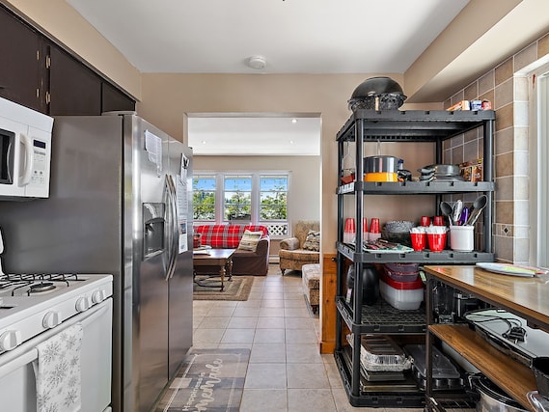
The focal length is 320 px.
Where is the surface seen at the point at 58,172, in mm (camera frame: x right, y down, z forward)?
(-1140, -178, 1681)

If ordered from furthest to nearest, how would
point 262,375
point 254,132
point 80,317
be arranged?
point 254,132, point 262,375, point 80,317

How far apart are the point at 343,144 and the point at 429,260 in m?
1.20

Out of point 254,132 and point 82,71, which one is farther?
point 254,132

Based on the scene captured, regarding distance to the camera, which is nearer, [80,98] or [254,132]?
[80,98]

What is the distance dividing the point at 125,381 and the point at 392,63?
9.42 feet

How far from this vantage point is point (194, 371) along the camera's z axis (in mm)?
2477

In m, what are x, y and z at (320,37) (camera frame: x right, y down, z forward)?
(0.32, -1.16, 2.24)

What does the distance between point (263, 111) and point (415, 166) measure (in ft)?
4.58

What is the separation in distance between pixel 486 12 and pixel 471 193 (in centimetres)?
117

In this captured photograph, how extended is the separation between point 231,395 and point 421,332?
1.32 metres

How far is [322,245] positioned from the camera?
2862 mm

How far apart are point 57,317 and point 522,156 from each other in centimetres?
248

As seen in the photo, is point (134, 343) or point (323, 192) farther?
point (323, 192)

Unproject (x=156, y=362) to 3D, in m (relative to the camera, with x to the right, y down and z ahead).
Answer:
(-0.72, 0.96, 1.96)

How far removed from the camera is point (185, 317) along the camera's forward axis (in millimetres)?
2543

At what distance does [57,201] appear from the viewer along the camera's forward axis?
1.68 m

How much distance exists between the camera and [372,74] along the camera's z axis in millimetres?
2831

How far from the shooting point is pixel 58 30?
1798 mm

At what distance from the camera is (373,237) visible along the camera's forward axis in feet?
8.51

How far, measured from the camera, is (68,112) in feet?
6.40

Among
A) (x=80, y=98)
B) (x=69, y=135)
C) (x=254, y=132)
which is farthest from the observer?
(x=254, y=132)

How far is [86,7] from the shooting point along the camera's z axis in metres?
1.90
